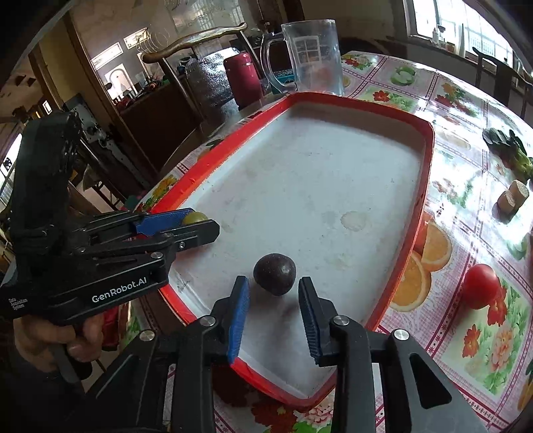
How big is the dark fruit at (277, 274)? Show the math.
True span ≈ 2.6 cm
Edge pixels: (256, 262), (293, 283)
Span in the image = √((293 - 256)² + (283 - 262)²) = 43 px
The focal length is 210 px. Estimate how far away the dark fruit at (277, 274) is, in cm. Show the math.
Depth = focal length · true span / span in the image = 210 · 2.6 / 43 = 12.7 cm
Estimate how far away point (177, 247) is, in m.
0.130
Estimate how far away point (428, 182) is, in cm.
12.3
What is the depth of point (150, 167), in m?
1.008
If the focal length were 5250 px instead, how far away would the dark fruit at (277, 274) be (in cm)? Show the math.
Depth = focal length · true span / span in the image = 5250 · 2.6 / 43 = 317.4 cm
